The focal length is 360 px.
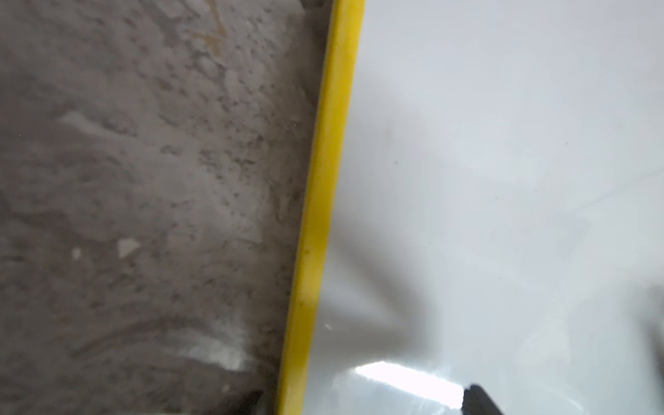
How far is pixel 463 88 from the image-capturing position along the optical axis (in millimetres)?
88

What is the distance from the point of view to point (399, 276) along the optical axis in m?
0.10

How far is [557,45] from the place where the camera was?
9.4cm

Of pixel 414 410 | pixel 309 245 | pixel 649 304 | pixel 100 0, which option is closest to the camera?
pixel 100 0

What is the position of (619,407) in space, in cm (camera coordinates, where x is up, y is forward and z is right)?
(-8.0, 14.7, 12.4)

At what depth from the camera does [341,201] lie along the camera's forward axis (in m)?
0.09

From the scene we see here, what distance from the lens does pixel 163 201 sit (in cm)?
7.6

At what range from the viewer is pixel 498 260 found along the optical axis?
10.7 cm

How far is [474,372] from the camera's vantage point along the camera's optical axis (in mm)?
117

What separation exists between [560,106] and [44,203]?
123 millimetres

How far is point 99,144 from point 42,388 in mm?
41

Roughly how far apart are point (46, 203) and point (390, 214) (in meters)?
0.07

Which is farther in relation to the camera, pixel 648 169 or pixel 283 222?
pixel 648 169

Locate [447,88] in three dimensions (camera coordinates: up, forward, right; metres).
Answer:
(0.028, 0.087, 0.029)

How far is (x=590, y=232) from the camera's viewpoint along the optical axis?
0.12 metres

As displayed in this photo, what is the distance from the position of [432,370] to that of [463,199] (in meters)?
0.05

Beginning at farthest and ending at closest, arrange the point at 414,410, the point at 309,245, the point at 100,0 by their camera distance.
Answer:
the point at 414,410 → the point at 309,245 → the point at 100,0

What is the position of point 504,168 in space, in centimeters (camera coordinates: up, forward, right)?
(1.0, 9.9, 4.9)

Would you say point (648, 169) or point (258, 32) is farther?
point (648, 169)

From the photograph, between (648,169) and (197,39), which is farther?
(648,169)

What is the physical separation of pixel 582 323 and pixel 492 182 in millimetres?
70

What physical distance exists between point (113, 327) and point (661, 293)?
7.56 inches

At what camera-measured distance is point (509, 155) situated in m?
0.10
